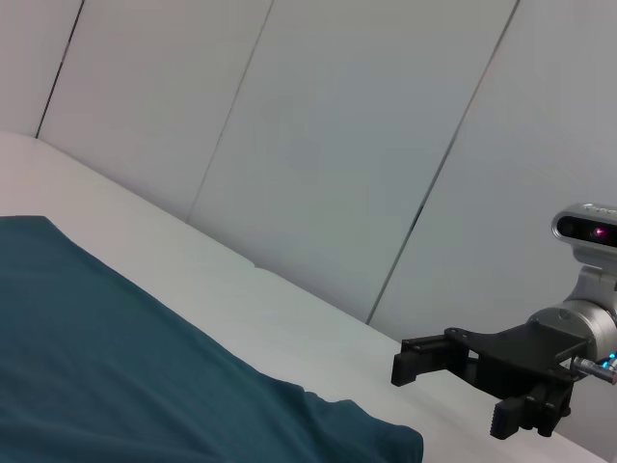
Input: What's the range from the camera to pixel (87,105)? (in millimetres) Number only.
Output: 1160
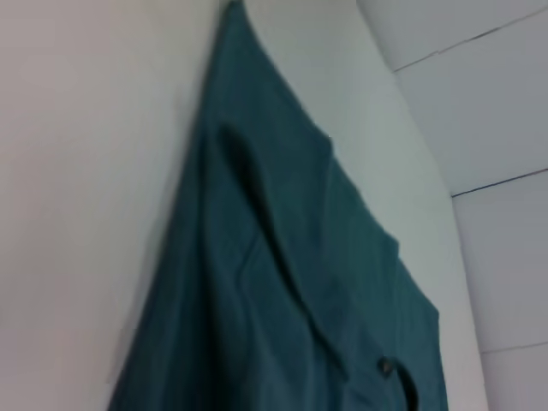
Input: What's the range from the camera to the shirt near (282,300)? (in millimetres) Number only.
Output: 360
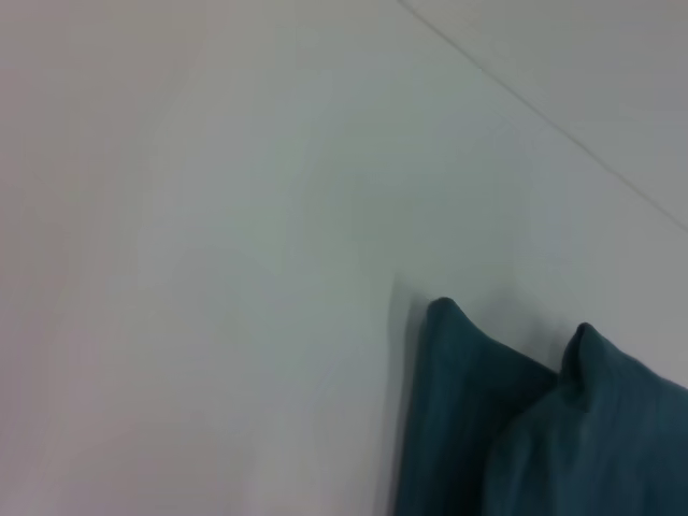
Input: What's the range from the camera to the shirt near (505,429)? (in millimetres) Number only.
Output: 229
